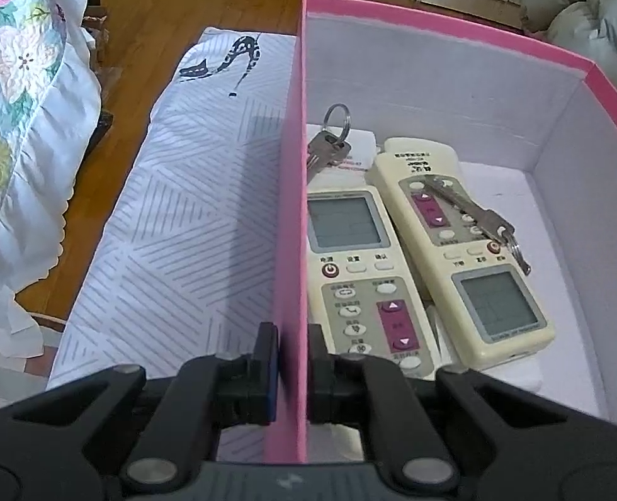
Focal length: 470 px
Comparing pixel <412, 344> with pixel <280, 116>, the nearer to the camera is pixel <412, 344>.
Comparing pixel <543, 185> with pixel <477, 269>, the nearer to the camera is pixel <477, 269>.
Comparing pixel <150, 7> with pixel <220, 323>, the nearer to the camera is pixel <220, 323>.
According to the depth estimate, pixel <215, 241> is 0.259 m from the camera.
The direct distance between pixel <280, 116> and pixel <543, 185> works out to 0.202 m.
